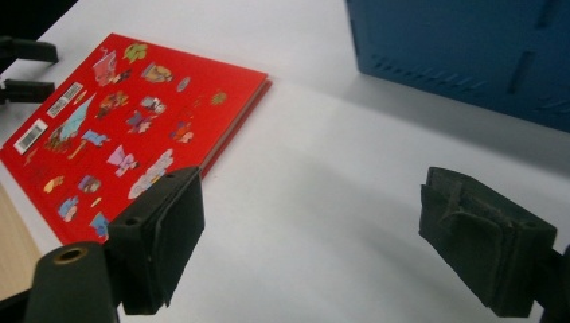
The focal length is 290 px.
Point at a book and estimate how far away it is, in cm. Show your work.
Pixel: (141, 117)
Edges: (44, 218), (204, 58)
Size in pixels = sqrt((204 - 44)**2 + (218 - 58)**2) = 226 px
Physical size ~ 17.7 cm
Depth = focal length * physical size / size in pixels = 290 * 17.7 / 226 = 22.7 cm
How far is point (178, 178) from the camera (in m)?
0.09
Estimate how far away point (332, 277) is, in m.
0.14
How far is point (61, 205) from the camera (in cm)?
22.2
